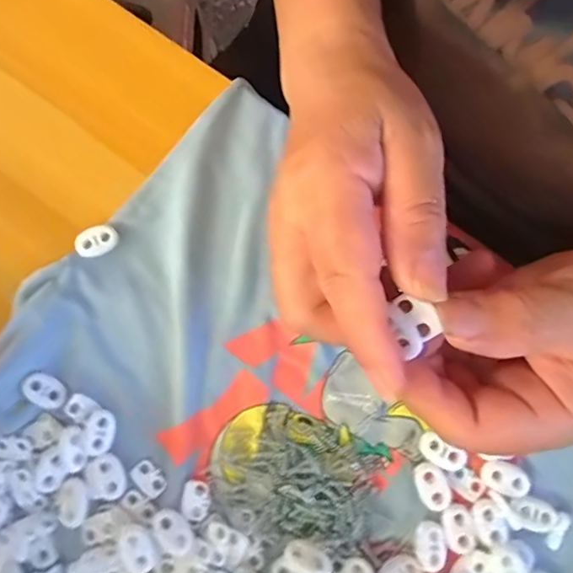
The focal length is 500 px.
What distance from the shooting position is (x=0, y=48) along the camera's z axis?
0.868 ft

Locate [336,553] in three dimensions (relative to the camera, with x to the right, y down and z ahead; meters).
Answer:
(0.022, 0.127, 0.256)

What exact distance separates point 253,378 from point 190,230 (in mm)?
86

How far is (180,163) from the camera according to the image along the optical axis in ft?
0.876

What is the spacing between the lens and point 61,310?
0.248 metres

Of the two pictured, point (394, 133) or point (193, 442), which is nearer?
point (394, 133)

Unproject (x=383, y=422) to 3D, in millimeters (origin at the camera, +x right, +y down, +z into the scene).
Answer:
(48, 69, 273)

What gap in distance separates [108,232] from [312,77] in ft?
0.430

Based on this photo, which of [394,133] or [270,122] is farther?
[270,122]

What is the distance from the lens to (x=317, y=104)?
0.189 m

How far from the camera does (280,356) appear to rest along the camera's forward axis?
26.8cm

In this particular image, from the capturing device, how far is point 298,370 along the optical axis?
269 millimetres

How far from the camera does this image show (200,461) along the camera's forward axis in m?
0.258

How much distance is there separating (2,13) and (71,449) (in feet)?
0.836

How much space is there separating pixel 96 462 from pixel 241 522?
0.257 ft

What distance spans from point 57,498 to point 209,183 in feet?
0.597

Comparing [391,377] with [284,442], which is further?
[284,442]

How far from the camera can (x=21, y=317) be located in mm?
242

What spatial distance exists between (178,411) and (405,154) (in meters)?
0.167

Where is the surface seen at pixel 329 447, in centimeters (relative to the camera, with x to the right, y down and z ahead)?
(2.0, 8.1, 26.7)

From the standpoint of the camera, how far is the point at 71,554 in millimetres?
244
